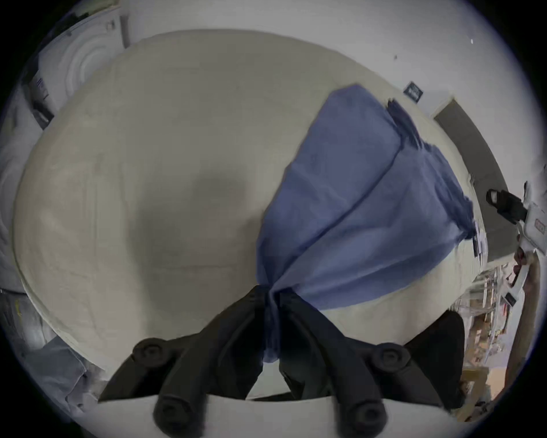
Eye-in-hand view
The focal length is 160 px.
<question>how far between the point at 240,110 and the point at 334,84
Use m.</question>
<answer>0.22 meters.</answer>
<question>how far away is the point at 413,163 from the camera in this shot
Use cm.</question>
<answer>22 centimeters.</answer>
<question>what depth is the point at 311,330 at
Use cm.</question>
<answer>6 centimeters.</answer>
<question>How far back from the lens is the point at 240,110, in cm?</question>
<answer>17 centimeters.</answer>
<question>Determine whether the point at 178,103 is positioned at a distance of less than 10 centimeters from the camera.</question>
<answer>No.</answer>
